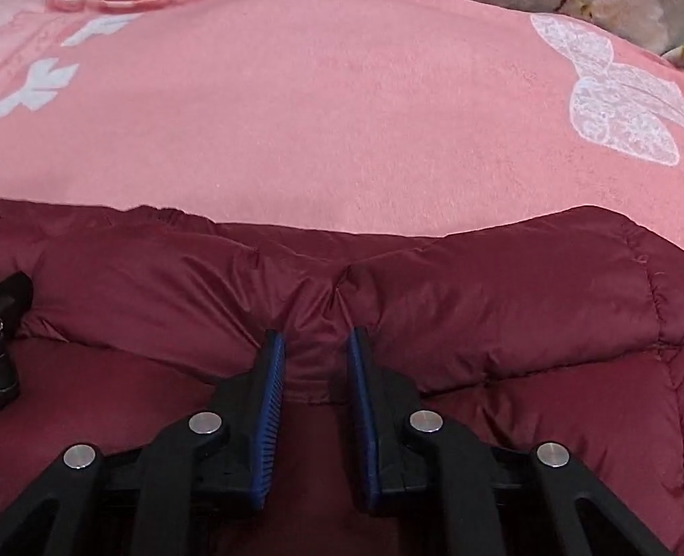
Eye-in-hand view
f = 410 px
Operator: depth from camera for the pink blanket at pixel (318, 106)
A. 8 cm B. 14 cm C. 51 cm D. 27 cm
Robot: D
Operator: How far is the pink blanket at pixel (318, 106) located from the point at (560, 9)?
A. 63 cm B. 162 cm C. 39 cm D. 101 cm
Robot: C
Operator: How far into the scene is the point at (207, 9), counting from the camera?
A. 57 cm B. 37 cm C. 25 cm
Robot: B
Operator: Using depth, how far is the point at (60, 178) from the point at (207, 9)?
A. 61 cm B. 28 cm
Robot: B
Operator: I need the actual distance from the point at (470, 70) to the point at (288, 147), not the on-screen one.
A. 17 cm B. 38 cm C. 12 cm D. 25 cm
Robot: A
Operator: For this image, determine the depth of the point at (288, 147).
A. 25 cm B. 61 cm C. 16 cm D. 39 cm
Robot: A
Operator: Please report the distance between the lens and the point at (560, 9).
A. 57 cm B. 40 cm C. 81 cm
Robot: B
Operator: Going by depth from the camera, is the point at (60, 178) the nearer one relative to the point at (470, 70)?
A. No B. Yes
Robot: B
